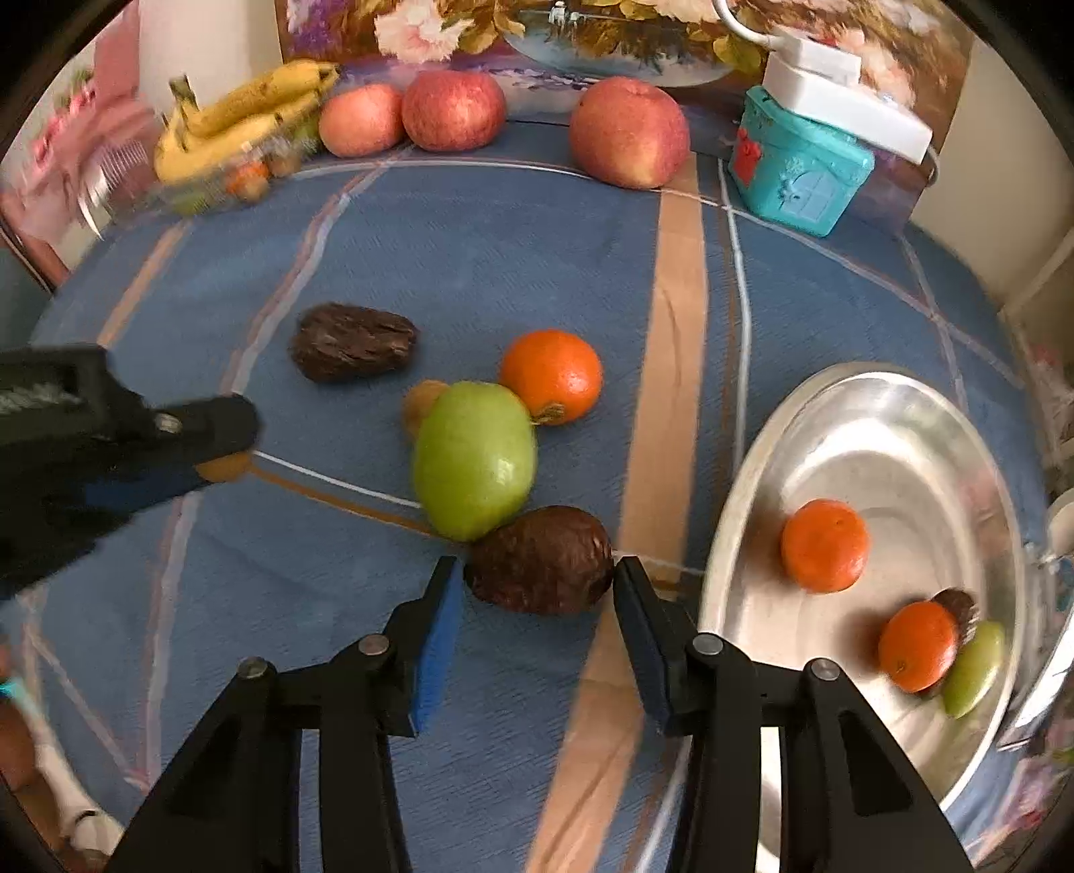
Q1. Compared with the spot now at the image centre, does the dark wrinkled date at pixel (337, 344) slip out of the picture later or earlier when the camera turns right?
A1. earlier

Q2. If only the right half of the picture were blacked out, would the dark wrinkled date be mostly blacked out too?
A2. no

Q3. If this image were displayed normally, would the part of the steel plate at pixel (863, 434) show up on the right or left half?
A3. right

